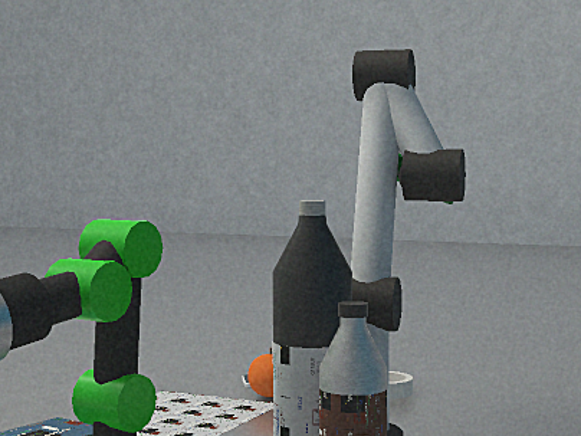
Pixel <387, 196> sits 1189 millimetres from the camera.
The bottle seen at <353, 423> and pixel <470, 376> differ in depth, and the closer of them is the bottle seen at <353, 423>.
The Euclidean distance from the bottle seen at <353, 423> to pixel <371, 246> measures 271 millimetres.
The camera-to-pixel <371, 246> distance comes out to 1169 millimetres.
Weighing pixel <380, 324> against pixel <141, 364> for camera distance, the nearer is pixel <380, 324>.
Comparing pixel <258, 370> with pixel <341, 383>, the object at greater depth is pixel <258, 370>.
